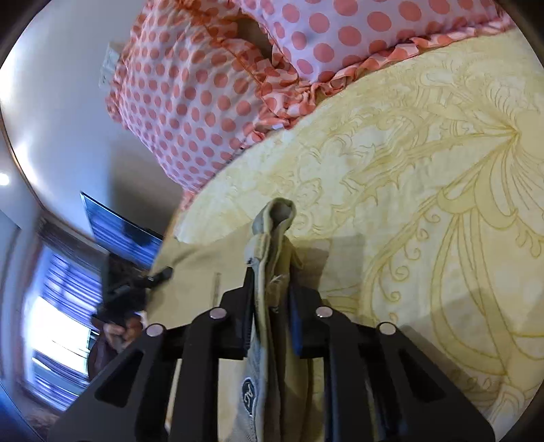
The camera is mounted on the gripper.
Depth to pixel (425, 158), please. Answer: around 9.5 cm
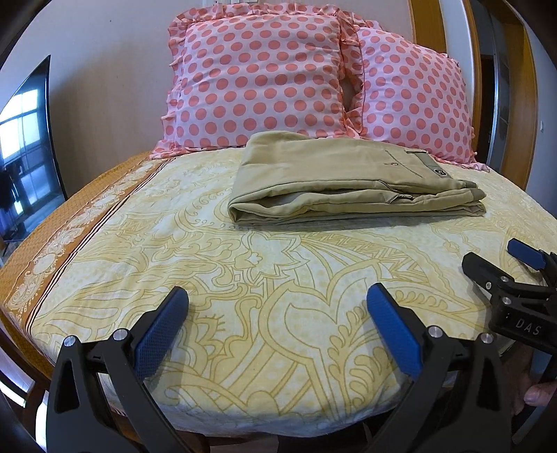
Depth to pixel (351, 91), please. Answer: around 49.1 cm
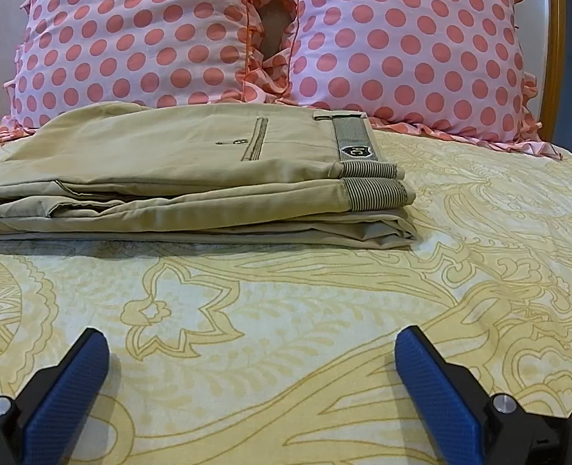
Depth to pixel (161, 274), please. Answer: around 14.7 cm
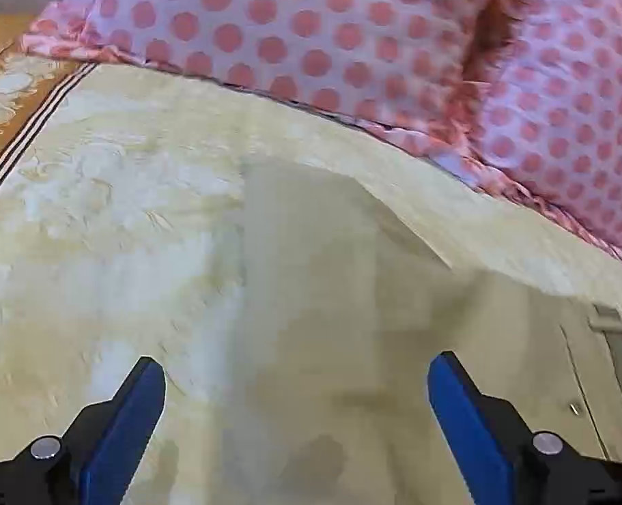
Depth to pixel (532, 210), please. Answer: around 47.9 cm
